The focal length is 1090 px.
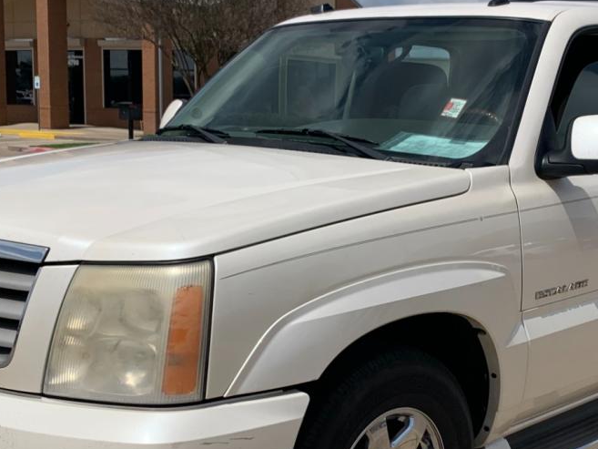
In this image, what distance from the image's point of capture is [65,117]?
44.9m

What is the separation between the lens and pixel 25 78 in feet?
168

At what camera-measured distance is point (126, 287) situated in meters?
2.71

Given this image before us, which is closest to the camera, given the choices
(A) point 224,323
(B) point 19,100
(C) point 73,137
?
(A) point 224,323

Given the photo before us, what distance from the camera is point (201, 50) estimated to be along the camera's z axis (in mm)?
37052

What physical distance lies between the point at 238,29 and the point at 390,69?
33.0m

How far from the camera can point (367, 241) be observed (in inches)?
119

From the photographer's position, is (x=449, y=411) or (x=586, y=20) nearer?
(x=449, y=411)

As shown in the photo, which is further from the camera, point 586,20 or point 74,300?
point 586,20

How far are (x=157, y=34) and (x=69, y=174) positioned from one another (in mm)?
35467

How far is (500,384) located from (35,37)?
48257 mm

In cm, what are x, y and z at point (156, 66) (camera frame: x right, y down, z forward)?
(-549, -606, 4298)

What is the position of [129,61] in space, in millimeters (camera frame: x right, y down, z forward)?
(-7201, -6928, 47602)

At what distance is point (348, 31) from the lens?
4489 millimetres

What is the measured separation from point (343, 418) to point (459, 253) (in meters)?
0.68

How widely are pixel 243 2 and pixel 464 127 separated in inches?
1327

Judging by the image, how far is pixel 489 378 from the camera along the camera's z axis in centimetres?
354

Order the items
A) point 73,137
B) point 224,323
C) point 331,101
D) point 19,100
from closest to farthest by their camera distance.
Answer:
point 224,323 < point 331,101 < point 73,137 < point 19,100

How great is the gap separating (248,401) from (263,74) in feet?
7.13

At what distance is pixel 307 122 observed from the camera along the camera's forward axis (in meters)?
4.06

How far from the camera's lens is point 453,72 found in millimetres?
3931

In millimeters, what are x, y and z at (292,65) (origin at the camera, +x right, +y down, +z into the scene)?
(-23, -644, 4473)

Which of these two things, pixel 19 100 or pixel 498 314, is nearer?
pixel 498 314
